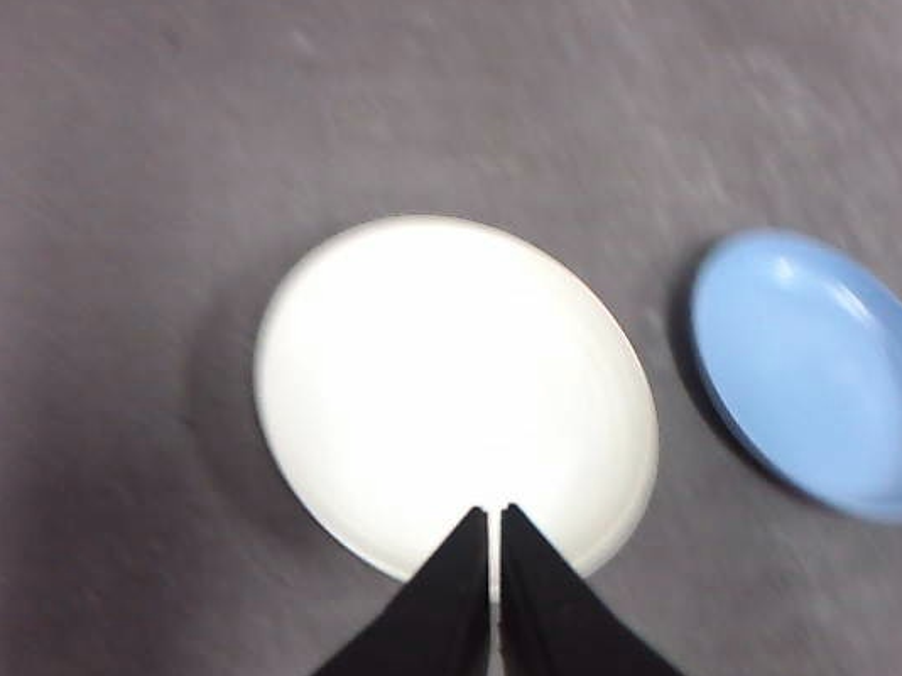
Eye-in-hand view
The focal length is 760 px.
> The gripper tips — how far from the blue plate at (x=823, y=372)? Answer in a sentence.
The gap from the gripper tips to the blue plate at (x=823, y=372) is around 0.435 meters.
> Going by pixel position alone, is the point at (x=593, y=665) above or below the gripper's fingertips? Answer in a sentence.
In the 2D image, the point at (x=593, y=665) is below the gripper's fingertips.
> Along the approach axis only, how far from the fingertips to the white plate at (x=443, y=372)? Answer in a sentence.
Measured along the approach axis, the fingertips are short of the white plate at (x=443, y=372) by 0.264 meters.
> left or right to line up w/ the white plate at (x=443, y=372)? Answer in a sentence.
Measured against the claw, the white plate at (x=443, y=372) lies left.
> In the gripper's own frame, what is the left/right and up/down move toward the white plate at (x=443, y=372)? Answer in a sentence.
In gripper coordinates, pointing the fingers straight at the white plate at (x=443, y=372) calls for a shift of 0.029 meters to the left and 0.083 meters down.
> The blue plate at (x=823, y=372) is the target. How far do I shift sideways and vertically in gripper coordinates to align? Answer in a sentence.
The alignment correction needed for the blue plate at (x=823, y=372) in gripper coordinates is 0.212 meters to the right and 0.122 meters down.
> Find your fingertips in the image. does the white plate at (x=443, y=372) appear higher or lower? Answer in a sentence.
In the image, the white plate at (x=443, y=372) appears higher than the fingertips.
